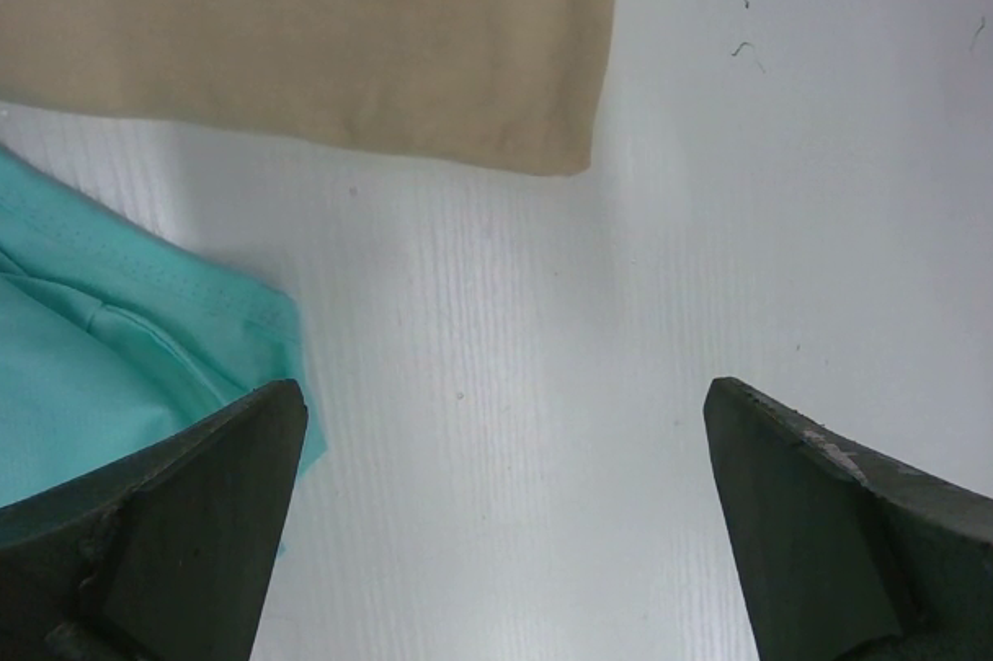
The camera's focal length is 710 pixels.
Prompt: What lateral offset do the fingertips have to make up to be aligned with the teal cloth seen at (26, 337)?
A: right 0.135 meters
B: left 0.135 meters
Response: B

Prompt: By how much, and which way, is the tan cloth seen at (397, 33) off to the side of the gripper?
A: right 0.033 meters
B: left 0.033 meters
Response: B

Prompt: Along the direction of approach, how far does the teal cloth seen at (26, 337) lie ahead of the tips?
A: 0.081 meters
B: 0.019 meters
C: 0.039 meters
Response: C

